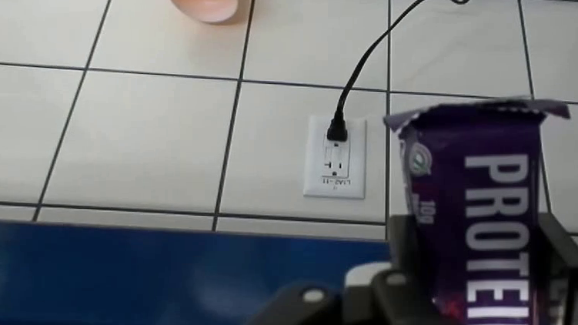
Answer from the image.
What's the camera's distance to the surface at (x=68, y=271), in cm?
Close to 28.6 cm.
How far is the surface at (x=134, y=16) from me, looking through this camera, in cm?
84.8 cm or so.
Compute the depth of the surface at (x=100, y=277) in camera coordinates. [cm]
The camera is 28.4 cm from the surface at (x=100, y=277).
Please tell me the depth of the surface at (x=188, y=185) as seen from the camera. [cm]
Around 70.2 cm.
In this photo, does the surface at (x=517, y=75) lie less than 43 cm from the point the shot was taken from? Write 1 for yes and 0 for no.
0
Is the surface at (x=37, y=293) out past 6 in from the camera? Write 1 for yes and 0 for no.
1
